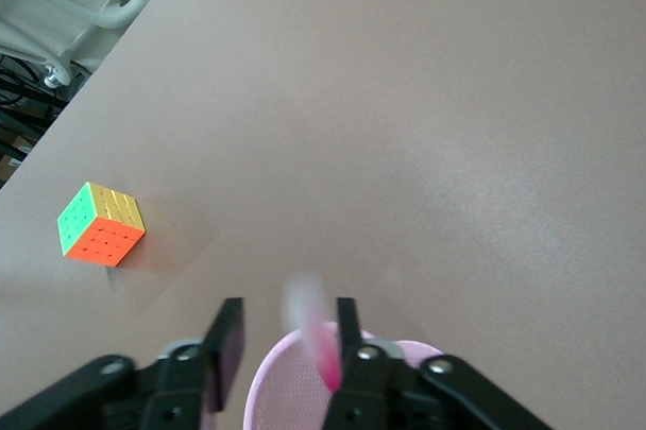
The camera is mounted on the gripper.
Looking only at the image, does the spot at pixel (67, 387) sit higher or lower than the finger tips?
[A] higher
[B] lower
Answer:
[B]
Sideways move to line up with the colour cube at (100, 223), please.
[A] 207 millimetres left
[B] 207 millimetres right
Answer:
[A]
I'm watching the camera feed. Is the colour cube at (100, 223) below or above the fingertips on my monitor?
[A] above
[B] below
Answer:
[A]
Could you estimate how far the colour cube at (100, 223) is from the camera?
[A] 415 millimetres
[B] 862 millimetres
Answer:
[A]
